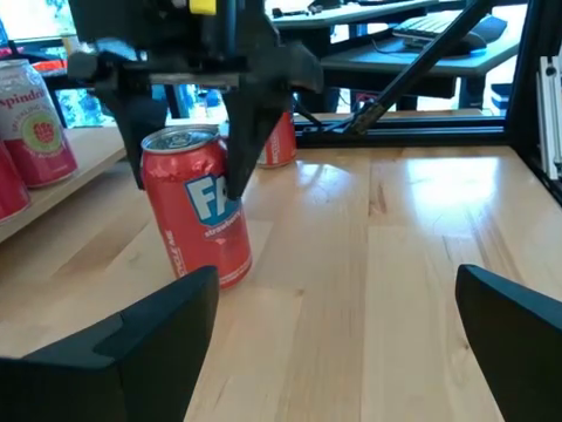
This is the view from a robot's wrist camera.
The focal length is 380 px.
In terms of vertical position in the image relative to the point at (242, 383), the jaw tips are further up.
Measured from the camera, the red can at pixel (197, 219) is 25.9 cm away.
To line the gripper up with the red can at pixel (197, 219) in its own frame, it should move 7.8 cm left and 3.6 cm down.
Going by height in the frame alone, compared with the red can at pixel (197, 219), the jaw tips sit lower.
